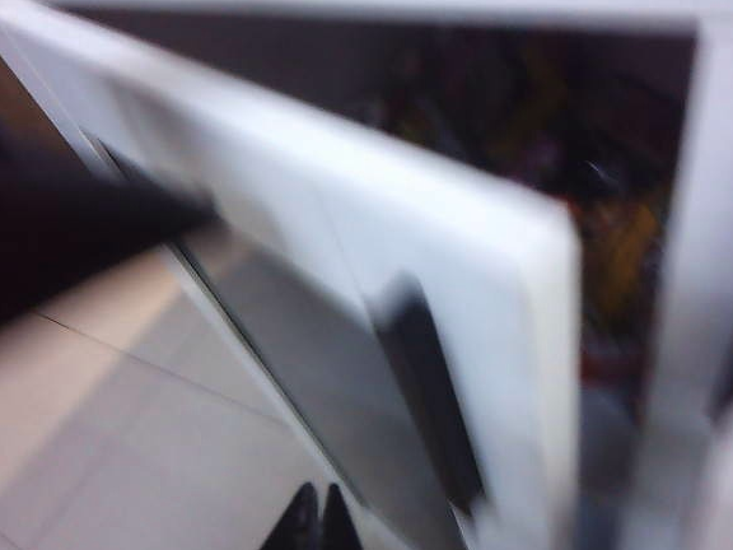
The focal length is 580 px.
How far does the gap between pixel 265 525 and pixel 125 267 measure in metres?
1.004

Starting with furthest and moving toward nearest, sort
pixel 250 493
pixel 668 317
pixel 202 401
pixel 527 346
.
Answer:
pixel 202 401 > pixel 250 493 > pixel 668 317 > pixel 527 346

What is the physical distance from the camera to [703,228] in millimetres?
194

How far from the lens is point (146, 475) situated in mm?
1189

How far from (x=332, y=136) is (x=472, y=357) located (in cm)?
7.4

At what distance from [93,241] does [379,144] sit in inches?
3.30

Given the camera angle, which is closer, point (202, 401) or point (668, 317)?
point (668, 317)

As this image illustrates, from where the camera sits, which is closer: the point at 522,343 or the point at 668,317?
the point at 522,343

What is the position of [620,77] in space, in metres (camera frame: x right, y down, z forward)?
(0.306, -0.239, 0.697)

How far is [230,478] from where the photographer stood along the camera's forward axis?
1.133 metres

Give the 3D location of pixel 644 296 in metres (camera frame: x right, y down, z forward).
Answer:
(0.225, 0.017, 0.469)

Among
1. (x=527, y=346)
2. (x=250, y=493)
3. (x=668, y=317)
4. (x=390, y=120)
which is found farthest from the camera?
(x=250, y=493)

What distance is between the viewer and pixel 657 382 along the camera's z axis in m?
0.268

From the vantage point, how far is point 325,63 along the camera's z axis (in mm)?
604

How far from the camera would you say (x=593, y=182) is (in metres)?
0.601

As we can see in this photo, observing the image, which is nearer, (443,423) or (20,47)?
(443,423)

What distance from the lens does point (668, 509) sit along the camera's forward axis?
0.365m

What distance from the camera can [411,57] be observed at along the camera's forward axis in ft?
2.265

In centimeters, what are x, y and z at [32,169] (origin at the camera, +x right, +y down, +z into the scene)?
(-8.8, -2.8, 15.4)

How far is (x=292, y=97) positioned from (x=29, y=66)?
266 mm

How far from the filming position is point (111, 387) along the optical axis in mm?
1364

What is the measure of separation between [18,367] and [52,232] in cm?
157.8
